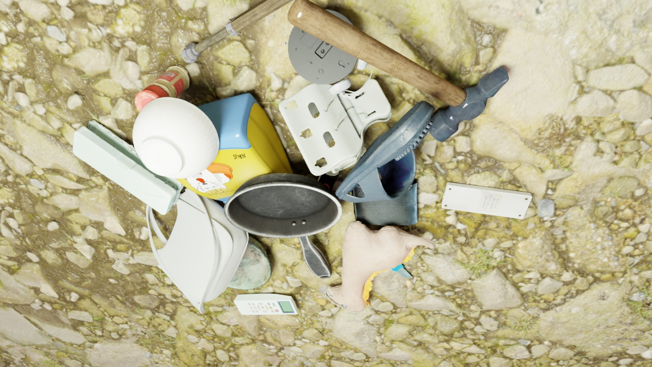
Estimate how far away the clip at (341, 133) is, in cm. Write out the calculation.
Opposite edges: (296, 145), (387, 99)
Physical size across the view ≈ 14.9 cm
Apparent size = √((387 − 296)² + (145 − 99)²) = 102 px
Focal length ≈ 470 px
Depth = focal length × physical size ÷ apparent size = 470 × 14.9 ÷ 102 = 68.7 cm
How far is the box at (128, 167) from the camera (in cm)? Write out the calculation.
Opposite edges: (75, 131), (176, 203)
Physical size across the view ≈ 21.6 cm
Apparent size = √((176 − 75)² + (203 − 131)²) = 124 px
Depth = focal length × physical size ÷ apparent size = 470 × 21.6 ÷ 124 = 81.9 cm
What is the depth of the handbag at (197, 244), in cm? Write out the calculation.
Opposite edges: (147, 207), (227, 287)
Physical size across the view ≈ 20.9 cm
Apparent size = √((227 − 147)² + (287 − 207)²) = 113 px
Depth = focal length × physical size ÷ apparent size = 470 × 20.9 ÷ 113 = 86.9 cm
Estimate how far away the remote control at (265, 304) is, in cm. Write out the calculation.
Opposite edges: (235, 304), (295, 304)
Physical size across the view ≈ 13.4 cm
Apparent size = 295 − 235 = 60 px
Depth = focal length × physical size ÷ apparent size = 470 × 13.4 ÷ 60 = 105.0 cm
